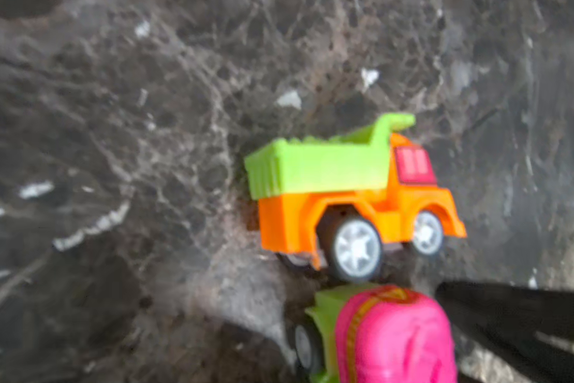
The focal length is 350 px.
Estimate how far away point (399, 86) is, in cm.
11.5
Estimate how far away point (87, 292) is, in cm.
8.1
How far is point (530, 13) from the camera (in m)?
0.140
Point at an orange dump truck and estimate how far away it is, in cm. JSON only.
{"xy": [348, 195], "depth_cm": 7.8}
